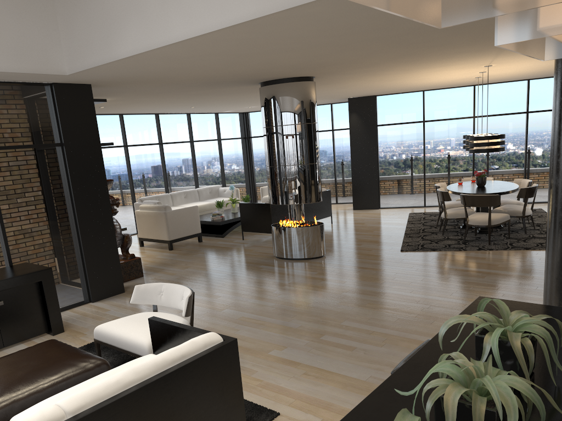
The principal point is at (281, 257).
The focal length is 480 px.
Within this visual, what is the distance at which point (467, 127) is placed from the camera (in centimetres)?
1118

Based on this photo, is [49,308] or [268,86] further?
[268,86]

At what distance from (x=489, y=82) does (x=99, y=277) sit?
9.14m

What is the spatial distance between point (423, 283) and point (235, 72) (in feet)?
11.6

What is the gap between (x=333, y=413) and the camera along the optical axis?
3.35 meters

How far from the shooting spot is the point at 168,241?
30.2 ft

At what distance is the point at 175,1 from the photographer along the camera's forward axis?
3.99 metres

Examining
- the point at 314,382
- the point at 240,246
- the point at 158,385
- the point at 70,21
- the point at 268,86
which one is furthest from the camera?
the point at 240,246

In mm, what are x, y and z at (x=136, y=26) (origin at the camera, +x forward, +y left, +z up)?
(4366, 1303, 2078)

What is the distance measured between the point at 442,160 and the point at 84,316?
29.4ft

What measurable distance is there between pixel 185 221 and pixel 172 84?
128 inches

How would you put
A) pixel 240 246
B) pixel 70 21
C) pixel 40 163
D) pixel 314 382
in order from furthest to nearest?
pixel 240 246 > pixel 40 163 > pixel 70 21 > pixel 314 382

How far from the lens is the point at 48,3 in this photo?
16.6ft

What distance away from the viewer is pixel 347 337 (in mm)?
4586

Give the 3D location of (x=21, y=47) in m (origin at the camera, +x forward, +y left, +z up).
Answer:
(4.88, 2.62, 2.11)

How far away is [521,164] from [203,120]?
7866mm

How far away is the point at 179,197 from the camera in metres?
11.9

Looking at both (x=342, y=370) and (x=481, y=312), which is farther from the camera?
(x=342, y=370)

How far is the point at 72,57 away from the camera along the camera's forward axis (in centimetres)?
512

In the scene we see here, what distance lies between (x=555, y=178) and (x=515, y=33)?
1970mm

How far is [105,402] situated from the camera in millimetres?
2234

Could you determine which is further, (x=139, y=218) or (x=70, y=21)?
(x=139, y=218)

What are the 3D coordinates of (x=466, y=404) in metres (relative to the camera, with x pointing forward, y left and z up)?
(1.14, -0.44, -0.35)
